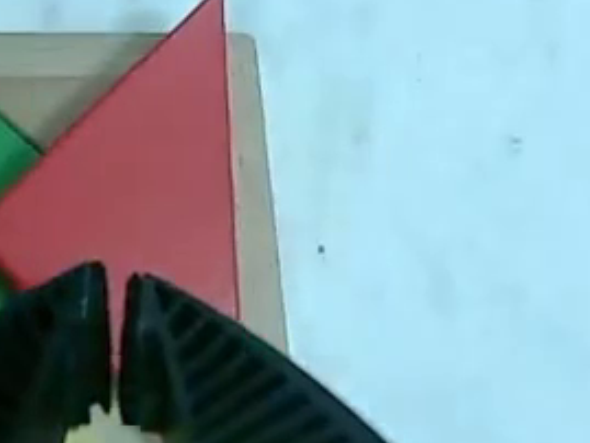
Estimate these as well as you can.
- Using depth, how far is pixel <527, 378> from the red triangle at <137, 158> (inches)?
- Around 3.3 in, point to point.
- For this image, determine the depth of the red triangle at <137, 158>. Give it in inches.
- 7.5 in from the camera.
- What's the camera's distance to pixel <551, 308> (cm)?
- 20.8 cm, roughly.
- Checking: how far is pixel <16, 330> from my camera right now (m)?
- That's 0.113 m.
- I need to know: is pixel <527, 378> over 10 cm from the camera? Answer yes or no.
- yes
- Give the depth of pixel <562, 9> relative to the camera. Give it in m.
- I'd estimate 0.226 m.
